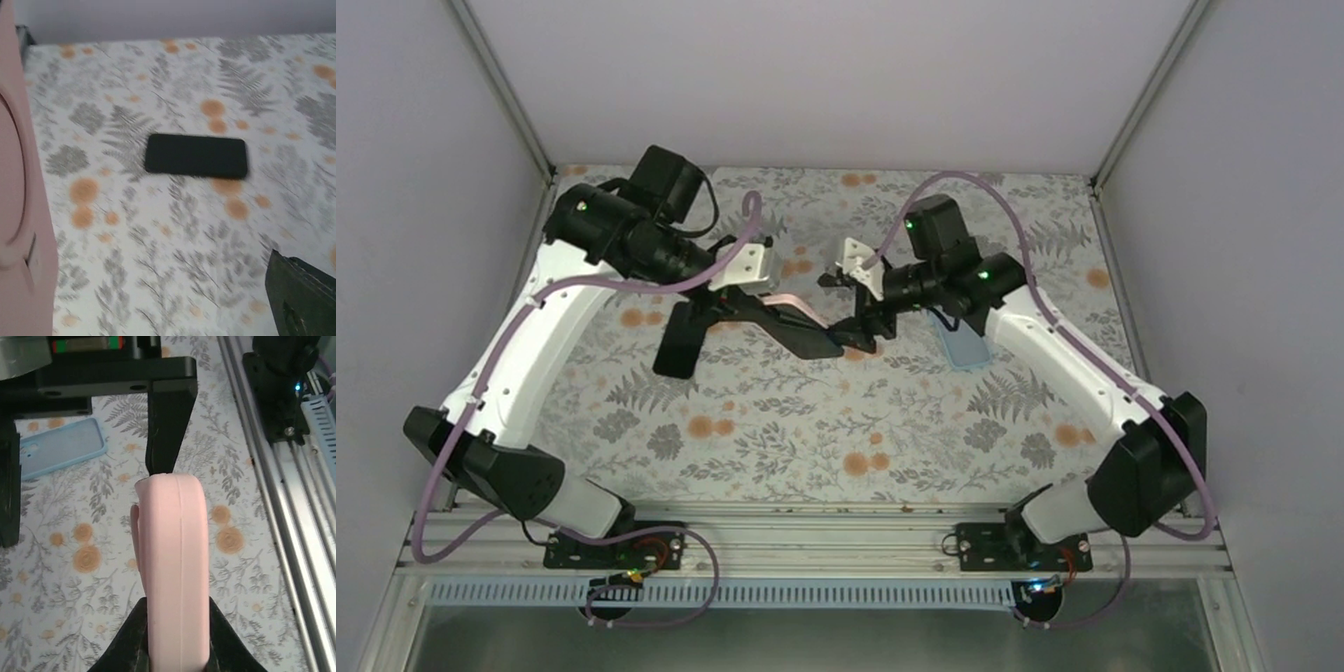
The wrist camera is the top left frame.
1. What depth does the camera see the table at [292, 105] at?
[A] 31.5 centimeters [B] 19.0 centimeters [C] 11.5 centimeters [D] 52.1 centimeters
D
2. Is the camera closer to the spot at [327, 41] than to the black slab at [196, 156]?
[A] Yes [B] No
B
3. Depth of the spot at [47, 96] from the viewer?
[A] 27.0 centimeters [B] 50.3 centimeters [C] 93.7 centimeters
B
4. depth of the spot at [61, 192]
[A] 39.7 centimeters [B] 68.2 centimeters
A
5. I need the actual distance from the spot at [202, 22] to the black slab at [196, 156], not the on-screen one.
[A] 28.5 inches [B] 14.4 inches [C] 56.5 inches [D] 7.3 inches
B
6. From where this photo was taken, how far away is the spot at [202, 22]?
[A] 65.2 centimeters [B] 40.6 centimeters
A
